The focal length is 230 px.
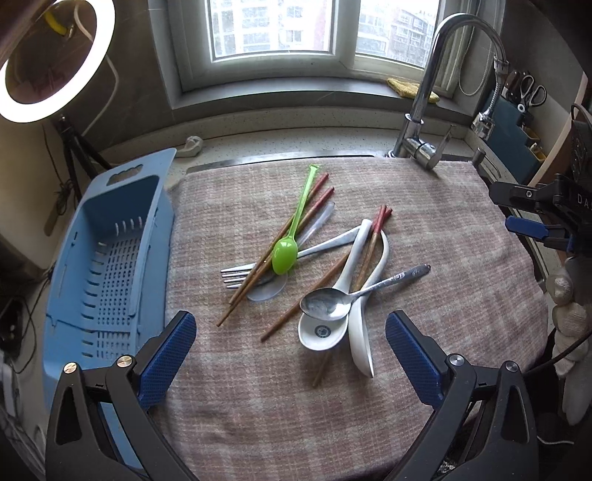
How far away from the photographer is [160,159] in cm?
26.3

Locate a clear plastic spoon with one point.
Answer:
[268,291]

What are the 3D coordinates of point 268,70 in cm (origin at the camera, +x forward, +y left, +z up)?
(41.4, 5.5, 41.0)

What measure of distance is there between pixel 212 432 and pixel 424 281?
0.270 m

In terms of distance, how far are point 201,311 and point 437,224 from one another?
0.314 meters

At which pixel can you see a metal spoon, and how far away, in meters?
(326,303), 0.200 meters

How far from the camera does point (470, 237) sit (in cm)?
25.6

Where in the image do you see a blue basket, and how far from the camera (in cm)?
(107,266), 26.0 cm

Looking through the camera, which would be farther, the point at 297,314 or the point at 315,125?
the point at 315,125

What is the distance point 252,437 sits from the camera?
147 millimetres

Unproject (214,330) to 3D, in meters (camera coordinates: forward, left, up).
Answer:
(0.201, 0.074, -0.081)

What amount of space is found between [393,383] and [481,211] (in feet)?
1.033

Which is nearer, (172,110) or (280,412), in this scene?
(280,412)

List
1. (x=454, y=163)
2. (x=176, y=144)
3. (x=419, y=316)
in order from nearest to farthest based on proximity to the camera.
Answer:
1. (x=419, y=316)
2. (x=454, y=163)
3. (x=176, y=144)

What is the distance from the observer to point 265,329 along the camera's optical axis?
0.205 m

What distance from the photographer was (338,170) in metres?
0.319

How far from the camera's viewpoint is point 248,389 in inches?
6.78

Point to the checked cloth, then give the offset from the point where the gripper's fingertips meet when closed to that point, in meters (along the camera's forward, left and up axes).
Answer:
(425, 207), offset (0.155, -0.193, 0.091)

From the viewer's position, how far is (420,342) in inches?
3.04

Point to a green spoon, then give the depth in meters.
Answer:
(285, 254), 0.225 meters

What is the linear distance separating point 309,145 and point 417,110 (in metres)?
0.217

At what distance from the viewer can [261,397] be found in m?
0.169

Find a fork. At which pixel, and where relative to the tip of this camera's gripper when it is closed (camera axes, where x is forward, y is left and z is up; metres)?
(245, 268), offset (0.099, 0.047, 0.012)
